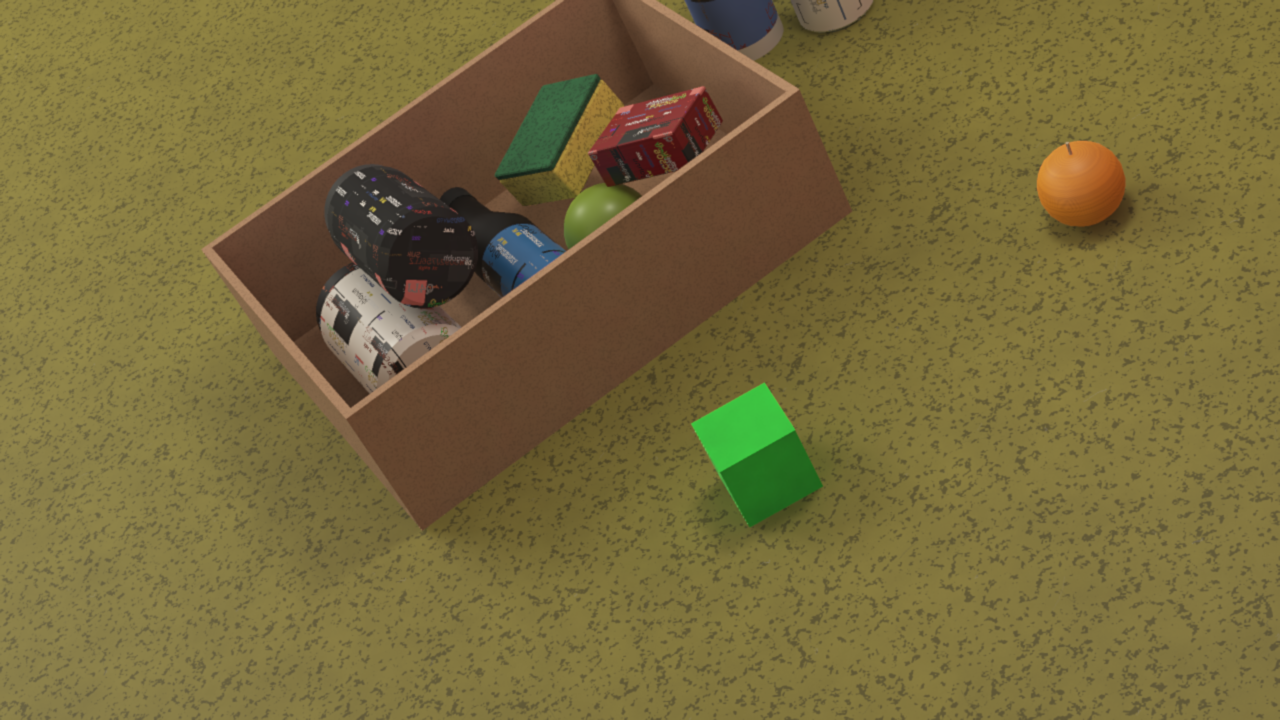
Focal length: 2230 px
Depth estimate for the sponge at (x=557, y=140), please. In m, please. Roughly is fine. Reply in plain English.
The estimated depth of the sponge at (x=557, y=140) from the camera is 1.7 meters.

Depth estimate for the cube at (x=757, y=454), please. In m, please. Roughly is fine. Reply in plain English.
The estimated depth of the cube at (x=757, y=454) from the camera is 1.4 meters.

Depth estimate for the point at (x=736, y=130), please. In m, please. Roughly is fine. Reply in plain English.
The estimated depth of the point at (x=736, y=130) from the camera is 1.6 meters.

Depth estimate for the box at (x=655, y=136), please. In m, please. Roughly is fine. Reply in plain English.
The estimated depth of the box at (x=655, y=136) from the camera is 1.6 meters.

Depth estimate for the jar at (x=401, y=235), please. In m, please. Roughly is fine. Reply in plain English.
The estimated depth of the jar at (x=401, y=235) from the camera is 1.6 meters.

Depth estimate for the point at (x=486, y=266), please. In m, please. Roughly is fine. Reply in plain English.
The estimated depth of the point at (x=486, y=266) from the camera is 1.7 meters.

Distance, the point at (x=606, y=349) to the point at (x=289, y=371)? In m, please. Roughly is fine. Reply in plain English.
Measured point to point, the point at (x=606, y=349) and the point at (x=289, y=371) are 0.3 meters apart.

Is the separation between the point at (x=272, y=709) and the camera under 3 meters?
yes

